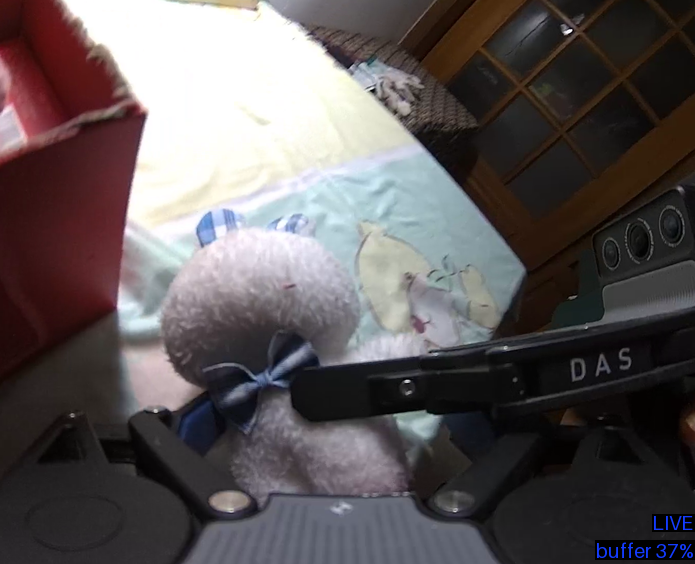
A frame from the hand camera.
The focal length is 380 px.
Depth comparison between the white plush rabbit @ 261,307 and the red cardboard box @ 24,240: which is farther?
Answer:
white plush rabbit
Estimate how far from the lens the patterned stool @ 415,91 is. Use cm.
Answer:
98.5
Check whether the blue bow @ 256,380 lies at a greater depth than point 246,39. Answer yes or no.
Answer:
No
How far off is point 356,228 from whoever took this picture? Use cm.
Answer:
32.2
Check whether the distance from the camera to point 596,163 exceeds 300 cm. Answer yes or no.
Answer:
No
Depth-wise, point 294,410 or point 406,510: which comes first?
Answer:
point 406,510
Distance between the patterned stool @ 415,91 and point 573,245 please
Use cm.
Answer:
87.9
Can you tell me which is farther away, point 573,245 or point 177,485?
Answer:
point 573,245
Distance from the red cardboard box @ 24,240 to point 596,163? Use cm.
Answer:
160.0
